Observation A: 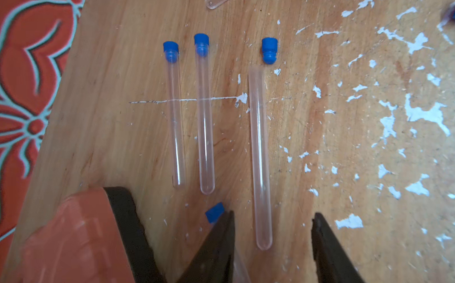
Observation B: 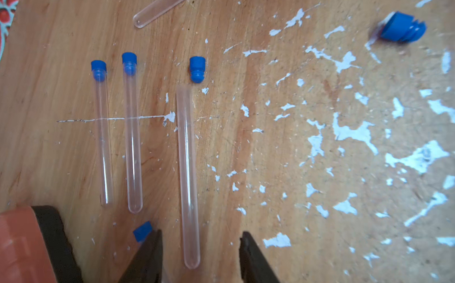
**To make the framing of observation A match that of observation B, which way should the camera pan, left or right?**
Right

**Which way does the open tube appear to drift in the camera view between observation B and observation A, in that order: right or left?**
Right

